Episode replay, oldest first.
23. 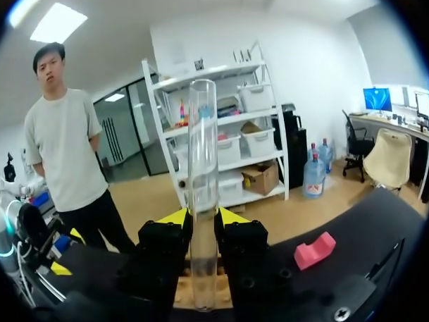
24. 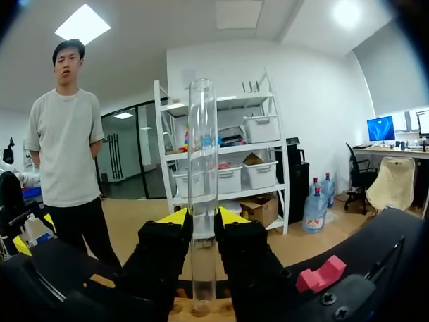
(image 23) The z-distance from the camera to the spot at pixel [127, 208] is 2.09 m.
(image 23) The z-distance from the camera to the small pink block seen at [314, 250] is 0.21 m.
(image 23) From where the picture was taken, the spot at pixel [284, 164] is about 1.42 m away.
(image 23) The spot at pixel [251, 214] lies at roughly 1.47 m from the camera.
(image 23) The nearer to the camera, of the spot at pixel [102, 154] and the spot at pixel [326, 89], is the spot at pixel [326, 89].
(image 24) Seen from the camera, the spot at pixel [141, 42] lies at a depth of 1.47 m.
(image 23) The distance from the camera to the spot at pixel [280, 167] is 1.55 m.
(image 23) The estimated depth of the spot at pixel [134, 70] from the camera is 2.50 m.
